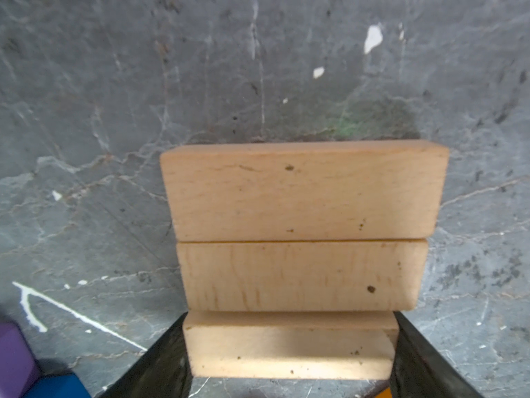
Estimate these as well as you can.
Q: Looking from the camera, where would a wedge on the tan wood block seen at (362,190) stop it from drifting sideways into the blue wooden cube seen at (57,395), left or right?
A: Left.
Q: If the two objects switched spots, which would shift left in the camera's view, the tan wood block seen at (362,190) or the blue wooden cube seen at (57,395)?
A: The tan wood block.
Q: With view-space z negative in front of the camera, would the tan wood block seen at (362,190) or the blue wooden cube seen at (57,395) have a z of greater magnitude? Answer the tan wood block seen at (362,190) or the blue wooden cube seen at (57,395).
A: The blue wooden cube.
